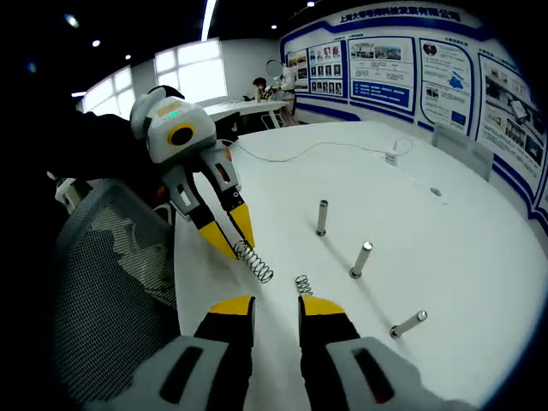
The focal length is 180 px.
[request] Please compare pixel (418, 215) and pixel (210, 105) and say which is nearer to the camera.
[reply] Of the two, pixel (418, 215) and pixel (210, 105), the one nearest the camera is pixel (418, 215).
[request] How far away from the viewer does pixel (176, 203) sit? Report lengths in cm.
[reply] Measured from the camera, pixel (176, 203) is 17 cm away.
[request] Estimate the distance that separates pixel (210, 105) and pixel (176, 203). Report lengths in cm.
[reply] The actual distance between pixel (210, 105) and pixel (176, 203) is close to 451 cm.
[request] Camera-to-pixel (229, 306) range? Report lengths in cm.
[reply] Pixel (229, 306) is at a depth of 8 cm.
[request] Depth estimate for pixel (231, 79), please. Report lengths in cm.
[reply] The depth at pixel (231, 79) is 334 cm.
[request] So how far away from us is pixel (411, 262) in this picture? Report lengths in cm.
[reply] Pixel (411, 262) sits 21 cm from the camera.
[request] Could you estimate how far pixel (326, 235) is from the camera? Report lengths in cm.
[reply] From the viewpoint of this photo, pixel (326, 235) is 27 cm away.
